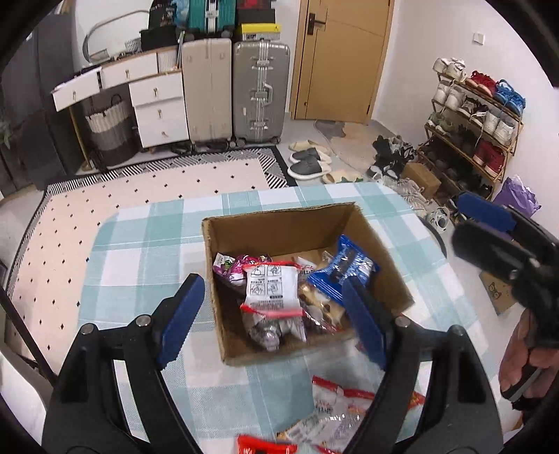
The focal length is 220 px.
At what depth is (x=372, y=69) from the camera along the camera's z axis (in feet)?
7.134

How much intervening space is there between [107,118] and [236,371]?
1916mm

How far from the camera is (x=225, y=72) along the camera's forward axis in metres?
1.318

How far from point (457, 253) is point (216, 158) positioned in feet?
6.645

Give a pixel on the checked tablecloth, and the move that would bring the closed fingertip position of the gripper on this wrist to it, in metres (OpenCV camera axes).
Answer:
(147, 251), offset (-0.239, 0.027, 0.223)

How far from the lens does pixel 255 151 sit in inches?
68.26

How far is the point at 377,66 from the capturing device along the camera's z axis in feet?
7.011

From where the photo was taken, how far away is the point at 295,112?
2441mm

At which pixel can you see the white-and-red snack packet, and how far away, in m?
[273,292], 0.223 m

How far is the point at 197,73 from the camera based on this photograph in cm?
124.9

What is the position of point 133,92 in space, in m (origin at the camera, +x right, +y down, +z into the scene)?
(-1.074, -0.970, 1.166)

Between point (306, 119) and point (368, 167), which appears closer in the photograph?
point (368, 167)

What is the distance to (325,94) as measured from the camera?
2.336 m

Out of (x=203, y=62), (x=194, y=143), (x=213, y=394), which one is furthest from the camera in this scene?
(x=194, y=143)

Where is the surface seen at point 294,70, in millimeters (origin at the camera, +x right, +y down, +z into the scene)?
(238, -1706, 2039)

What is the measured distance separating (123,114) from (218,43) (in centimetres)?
98.8

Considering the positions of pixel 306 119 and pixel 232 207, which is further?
pixel 306 119

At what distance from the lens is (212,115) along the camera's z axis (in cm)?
154.7

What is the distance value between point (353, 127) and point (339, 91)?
518 mm

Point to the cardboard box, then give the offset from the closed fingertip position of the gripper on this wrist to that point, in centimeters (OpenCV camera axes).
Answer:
[280,224], offset (0.9, -2.8, 16.8)
